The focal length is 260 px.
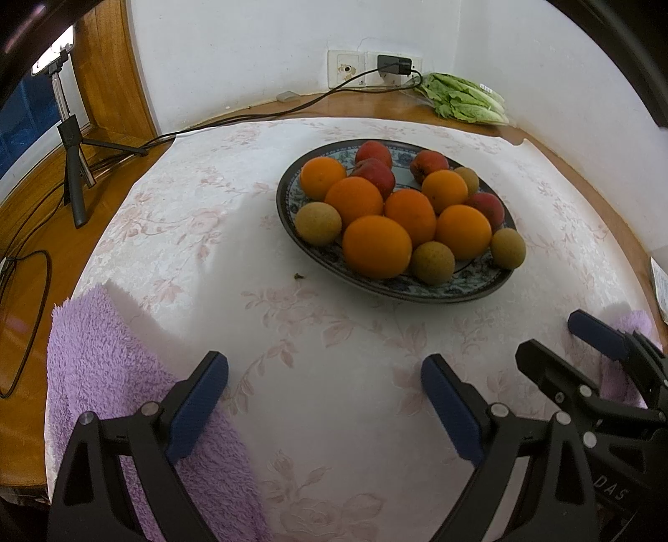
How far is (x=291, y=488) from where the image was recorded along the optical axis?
8.3 cm

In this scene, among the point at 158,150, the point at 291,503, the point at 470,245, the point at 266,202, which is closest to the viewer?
the point at 291,503

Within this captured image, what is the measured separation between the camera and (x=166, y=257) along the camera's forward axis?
0.508 feet

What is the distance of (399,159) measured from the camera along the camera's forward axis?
20.9cm

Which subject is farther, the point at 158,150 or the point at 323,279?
the point at 158,150

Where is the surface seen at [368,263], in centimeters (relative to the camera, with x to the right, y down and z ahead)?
(2.1, -1.0, 11.7)

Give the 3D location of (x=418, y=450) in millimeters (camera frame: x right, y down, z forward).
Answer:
(43, 75, 92)

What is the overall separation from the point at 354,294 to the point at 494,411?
3.67 inches

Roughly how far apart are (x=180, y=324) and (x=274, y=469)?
0.299 feet

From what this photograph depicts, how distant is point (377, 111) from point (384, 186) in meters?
0.28

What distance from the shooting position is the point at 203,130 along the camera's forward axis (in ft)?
0.98

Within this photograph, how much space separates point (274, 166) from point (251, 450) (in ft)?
0.73

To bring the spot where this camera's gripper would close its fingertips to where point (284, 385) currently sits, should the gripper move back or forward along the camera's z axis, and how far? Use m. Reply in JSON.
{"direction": "back", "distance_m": 0.020}

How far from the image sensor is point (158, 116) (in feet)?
0.93

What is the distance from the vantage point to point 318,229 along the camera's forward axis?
0.13 metres

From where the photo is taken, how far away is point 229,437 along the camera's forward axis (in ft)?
0.28

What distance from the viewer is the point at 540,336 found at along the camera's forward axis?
12.0cm

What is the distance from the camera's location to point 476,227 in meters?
0.13

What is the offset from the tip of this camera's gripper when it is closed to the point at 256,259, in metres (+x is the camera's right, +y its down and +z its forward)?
(-0.041, -0.050, 0.022)

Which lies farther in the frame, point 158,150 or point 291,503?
point 158,150

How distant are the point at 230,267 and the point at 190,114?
1.197 feet

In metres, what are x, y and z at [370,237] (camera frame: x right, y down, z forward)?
(0.022, -0.022, 0.116)

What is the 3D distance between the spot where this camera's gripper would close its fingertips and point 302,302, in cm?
2.8

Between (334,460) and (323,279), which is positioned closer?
(334,460)

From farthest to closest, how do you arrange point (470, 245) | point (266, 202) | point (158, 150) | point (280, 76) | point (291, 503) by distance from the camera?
point (280, 76), point (158, 150), point (266, 202), point (470, 245), point (291, 503)

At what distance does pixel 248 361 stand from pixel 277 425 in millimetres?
34

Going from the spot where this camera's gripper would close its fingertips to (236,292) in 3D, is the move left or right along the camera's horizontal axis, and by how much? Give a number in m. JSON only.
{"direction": "left", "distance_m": 0.049}
